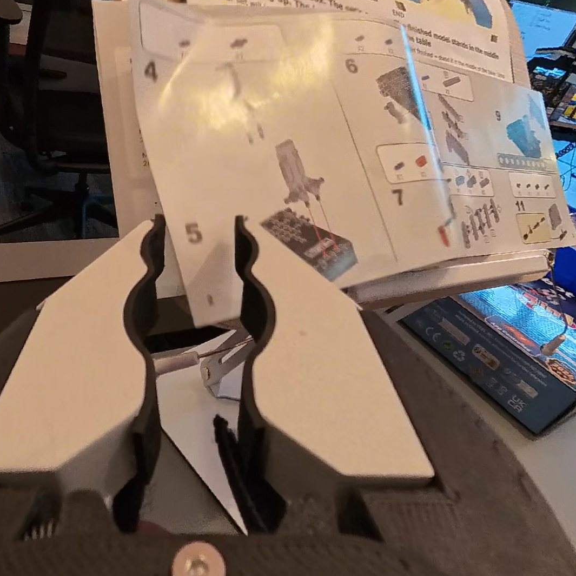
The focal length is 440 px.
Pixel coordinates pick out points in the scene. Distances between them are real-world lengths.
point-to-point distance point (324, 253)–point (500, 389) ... 36.5 cm.
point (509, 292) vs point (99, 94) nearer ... Point (509, 292).
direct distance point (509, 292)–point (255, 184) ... 46.4 cm.
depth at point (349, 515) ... 6.7 cm.
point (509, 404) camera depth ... 47.5 cm.
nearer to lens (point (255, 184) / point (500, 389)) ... Point (255, 184).
